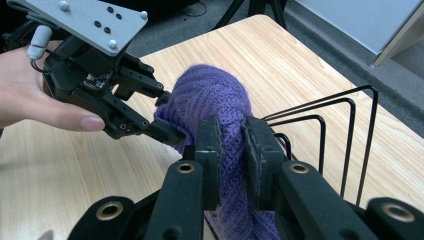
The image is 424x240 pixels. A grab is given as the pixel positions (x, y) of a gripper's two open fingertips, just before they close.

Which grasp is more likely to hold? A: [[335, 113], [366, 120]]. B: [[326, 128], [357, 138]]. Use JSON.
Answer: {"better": "B", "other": "blocked"}

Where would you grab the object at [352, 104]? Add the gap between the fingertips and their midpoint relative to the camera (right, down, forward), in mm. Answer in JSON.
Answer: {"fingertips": [[325, 118], [361, 130]], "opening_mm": 52, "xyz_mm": [200, 7, 328]}

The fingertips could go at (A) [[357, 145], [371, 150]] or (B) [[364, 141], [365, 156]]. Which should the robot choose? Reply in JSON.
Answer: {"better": "A", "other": "too_narrow"}

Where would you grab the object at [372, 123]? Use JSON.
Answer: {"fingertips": [[354, 153], [376, 161]]}

